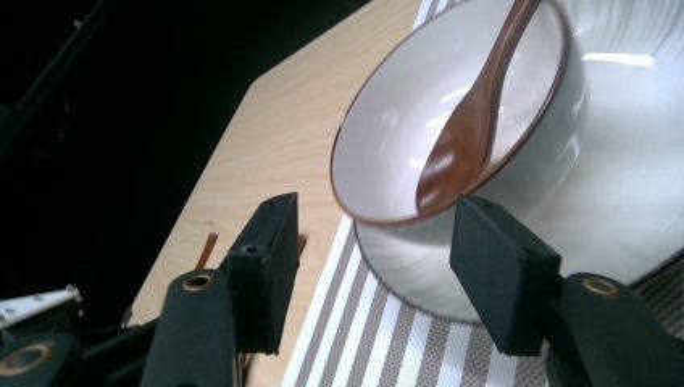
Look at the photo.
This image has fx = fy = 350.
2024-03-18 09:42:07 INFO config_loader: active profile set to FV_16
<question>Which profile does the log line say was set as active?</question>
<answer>The log line says the active profile was set to FV_16.</answer>
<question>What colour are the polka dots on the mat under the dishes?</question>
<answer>The mat has stripes, not polka dots.</answer>
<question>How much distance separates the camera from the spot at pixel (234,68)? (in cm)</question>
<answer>137 cm</answer>
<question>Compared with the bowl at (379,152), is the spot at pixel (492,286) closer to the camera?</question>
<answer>yes</answer>
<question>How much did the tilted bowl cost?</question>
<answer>The photo can't show what the bowl cost.</answer>
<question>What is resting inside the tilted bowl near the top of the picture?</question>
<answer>A brown wooden spoon</answer>
